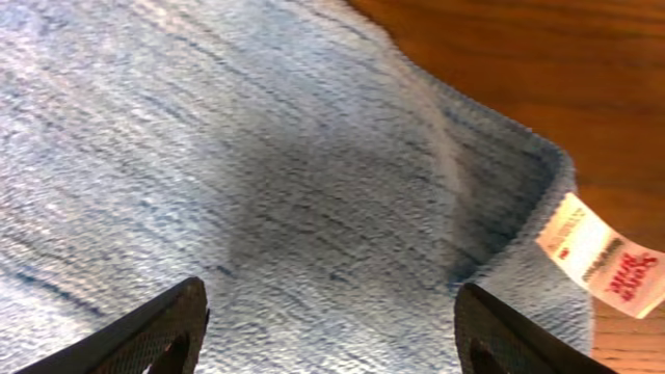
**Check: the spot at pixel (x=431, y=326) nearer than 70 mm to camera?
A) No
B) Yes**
A

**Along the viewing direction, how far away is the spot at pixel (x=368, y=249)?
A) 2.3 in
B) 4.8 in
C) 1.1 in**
B

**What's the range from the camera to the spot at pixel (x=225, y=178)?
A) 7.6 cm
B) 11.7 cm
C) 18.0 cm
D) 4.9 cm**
B

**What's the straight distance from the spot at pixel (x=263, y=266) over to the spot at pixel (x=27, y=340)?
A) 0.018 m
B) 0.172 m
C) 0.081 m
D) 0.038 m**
C

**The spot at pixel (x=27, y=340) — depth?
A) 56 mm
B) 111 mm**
B

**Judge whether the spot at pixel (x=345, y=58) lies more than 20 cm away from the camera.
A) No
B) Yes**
A

